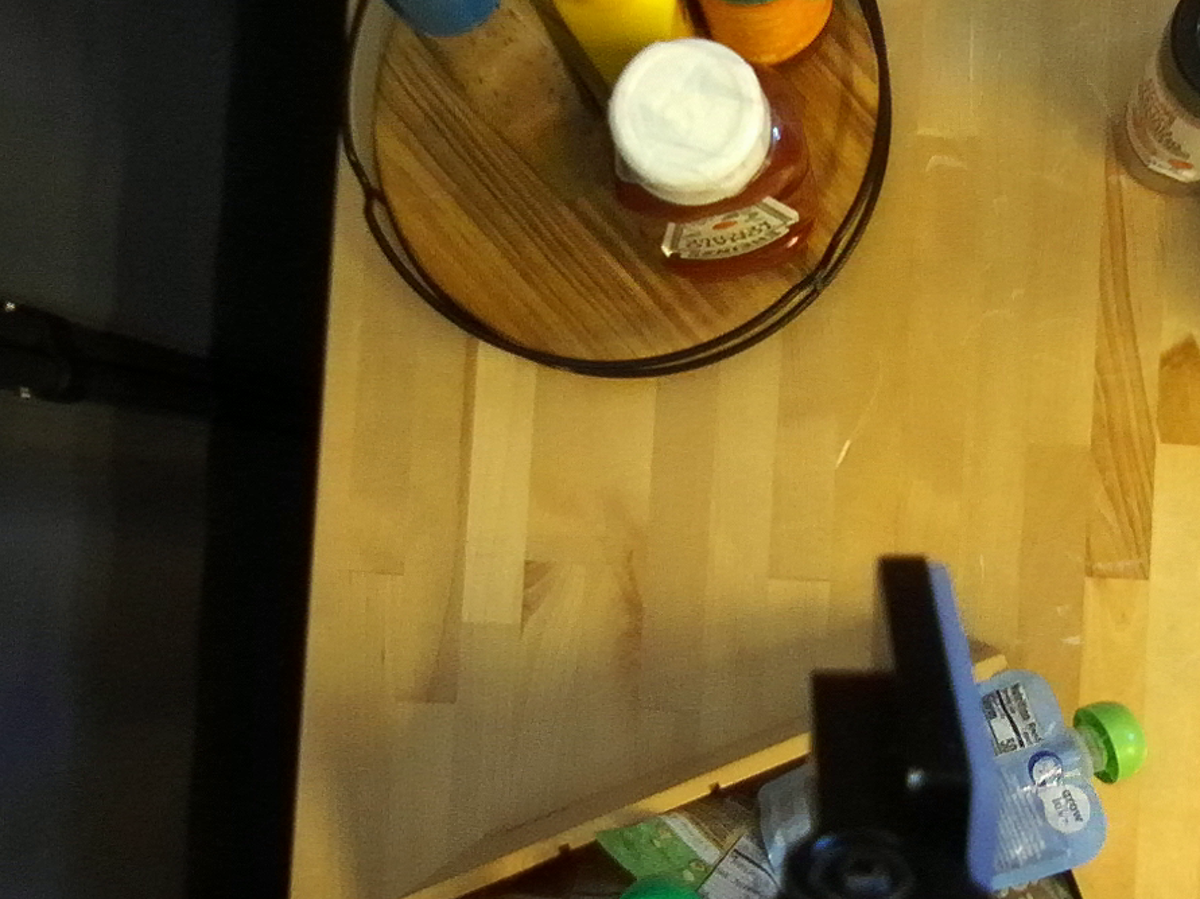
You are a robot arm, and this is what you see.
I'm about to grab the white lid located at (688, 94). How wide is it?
The true width of the white lid located at (688, 94) is 5.3 centimetres.
